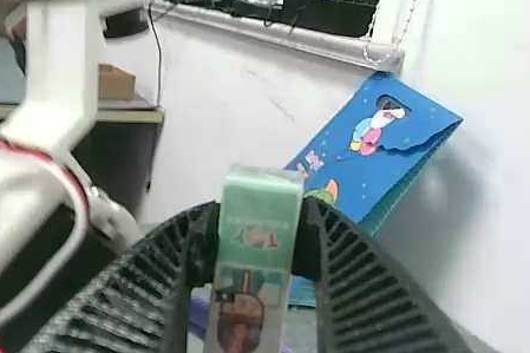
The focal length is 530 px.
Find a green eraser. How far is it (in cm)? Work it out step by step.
Position in the image: (252, 287)
Opposite edges: (213, 277), (288, 286)
Apparent span = sqrt((288 - 213)^2 + (286 - 277)^2) = 76 px
Actual span ≈ 1.7 cm
Distance = focal length * actual span / apparent span = 530 * 1.7 / 76 = 11.9 cm
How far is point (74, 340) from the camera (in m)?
0.082
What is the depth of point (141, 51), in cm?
145.4
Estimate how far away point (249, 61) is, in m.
0.981
